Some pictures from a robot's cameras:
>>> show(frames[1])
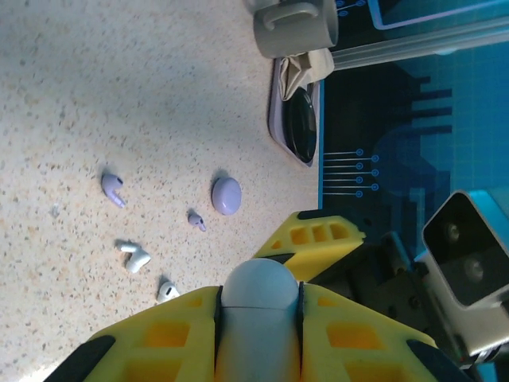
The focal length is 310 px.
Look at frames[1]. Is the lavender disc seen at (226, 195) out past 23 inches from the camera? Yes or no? No
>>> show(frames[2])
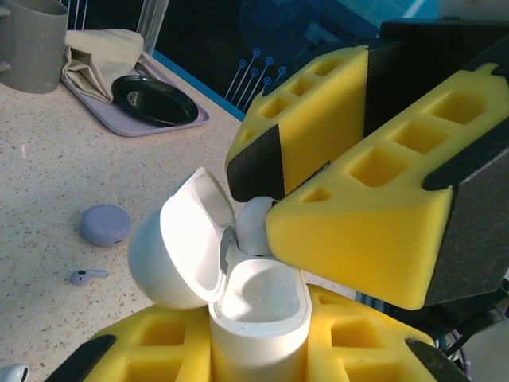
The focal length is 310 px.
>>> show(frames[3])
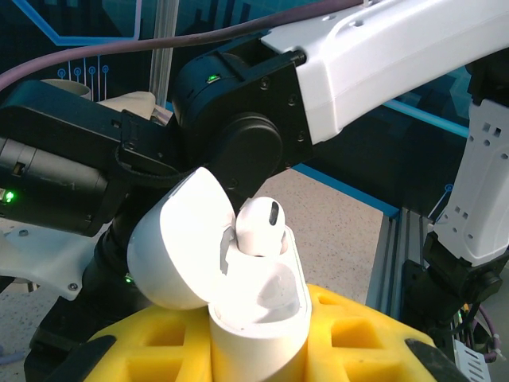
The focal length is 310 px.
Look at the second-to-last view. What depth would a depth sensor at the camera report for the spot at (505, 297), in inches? 13.4
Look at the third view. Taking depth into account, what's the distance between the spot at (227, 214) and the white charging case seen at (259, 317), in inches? 1.5
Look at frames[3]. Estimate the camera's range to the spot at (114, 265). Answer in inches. 7.5
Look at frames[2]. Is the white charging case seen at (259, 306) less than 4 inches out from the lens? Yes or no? Yes
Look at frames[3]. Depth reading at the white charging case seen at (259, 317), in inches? 2.4
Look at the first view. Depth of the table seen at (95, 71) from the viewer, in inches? 9.8
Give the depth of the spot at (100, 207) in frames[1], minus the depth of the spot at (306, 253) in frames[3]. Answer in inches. -9.9
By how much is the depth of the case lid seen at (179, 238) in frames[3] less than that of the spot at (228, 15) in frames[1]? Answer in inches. 14.0
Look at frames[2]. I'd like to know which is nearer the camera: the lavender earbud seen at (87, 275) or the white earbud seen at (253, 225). white earbud
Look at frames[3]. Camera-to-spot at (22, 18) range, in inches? 21.0
